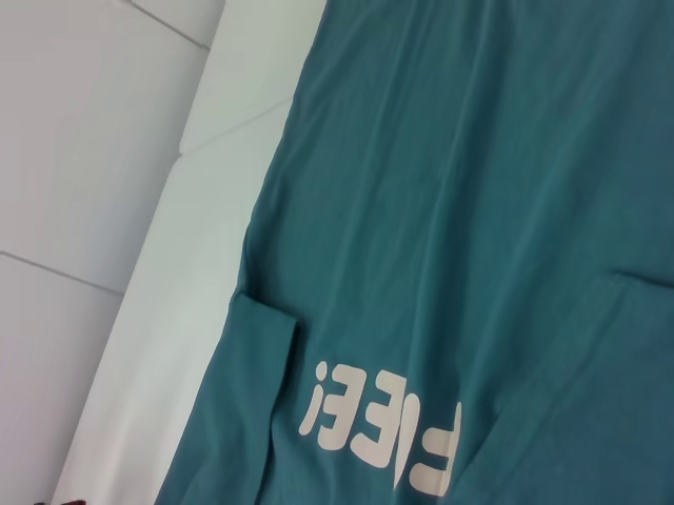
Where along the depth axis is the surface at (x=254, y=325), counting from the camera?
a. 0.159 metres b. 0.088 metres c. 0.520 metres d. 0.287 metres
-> c
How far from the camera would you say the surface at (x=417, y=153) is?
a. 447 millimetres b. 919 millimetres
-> a
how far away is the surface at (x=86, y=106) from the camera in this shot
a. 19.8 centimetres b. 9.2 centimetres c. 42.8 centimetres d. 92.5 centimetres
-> d
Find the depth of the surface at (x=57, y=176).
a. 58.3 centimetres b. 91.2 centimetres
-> b
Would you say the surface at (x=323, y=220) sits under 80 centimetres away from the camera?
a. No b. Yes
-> b
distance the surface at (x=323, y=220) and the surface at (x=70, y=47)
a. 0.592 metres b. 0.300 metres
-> a
